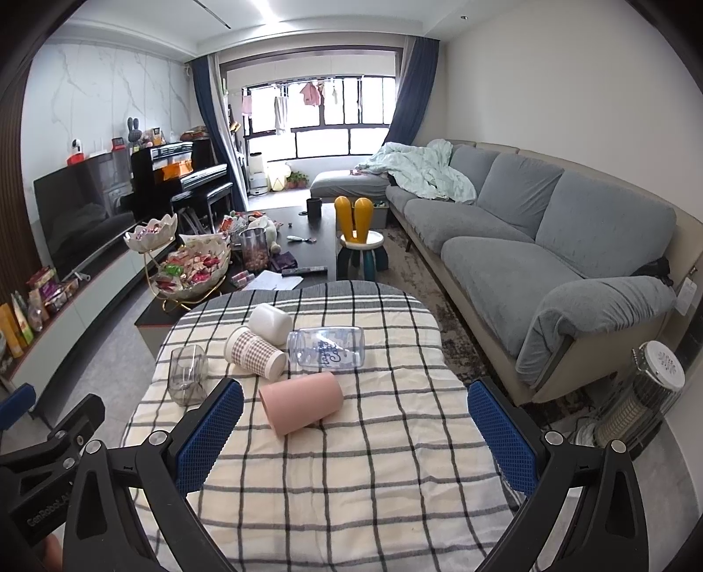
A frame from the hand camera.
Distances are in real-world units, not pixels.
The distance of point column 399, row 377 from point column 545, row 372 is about 17.6 inches.
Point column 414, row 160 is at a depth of 88.9 inches.
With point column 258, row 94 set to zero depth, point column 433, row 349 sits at -105.4 inches.
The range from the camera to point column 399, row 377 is 16.7 inches.
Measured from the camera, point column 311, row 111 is 142.1 inches away.
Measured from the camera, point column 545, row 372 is 22.0 inches away.
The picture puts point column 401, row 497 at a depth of 10.3 inches.
